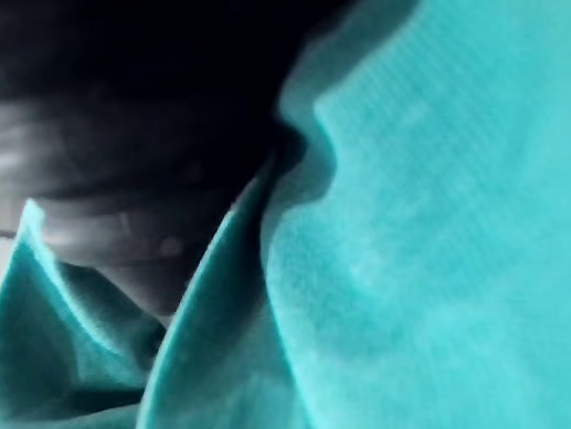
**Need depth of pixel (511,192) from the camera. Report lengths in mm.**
47 mm

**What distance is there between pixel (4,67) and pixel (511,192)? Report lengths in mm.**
110 mm

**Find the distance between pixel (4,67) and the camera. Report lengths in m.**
0.082 m

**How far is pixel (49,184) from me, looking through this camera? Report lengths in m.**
0.071 m

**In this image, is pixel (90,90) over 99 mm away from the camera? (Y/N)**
N

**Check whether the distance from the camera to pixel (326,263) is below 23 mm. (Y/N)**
N

